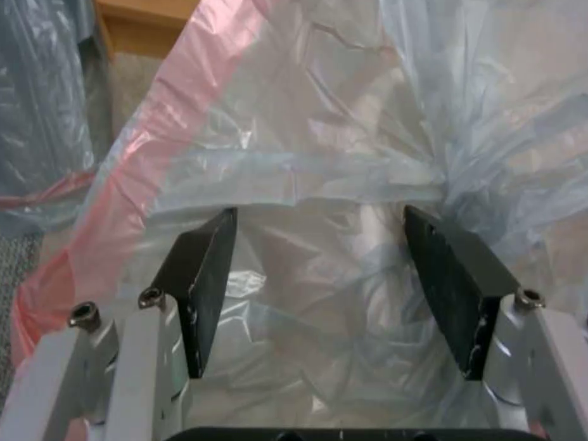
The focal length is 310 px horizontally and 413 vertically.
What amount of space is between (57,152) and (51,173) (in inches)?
0.70

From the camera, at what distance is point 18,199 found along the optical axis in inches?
11.78

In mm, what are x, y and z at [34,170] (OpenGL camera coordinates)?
(-257, 37, -303)

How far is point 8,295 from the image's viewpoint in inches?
12.26

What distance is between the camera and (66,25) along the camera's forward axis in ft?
1.041

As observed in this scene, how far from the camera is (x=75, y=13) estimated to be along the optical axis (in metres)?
0.328

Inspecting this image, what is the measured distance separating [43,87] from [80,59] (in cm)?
5.8

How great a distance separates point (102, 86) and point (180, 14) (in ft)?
0.384

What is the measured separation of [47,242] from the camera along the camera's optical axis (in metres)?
0.334

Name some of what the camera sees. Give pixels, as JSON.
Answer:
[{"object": "pink-red band", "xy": [147, 163]}]

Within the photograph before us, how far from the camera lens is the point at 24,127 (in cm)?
29.0

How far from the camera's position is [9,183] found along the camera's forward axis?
29.5cm

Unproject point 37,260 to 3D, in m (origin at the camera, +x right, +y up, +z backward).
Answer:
(-0.273, -0.032, -0.326)

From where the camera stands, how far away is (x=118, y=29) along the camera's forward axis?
39.7 cm
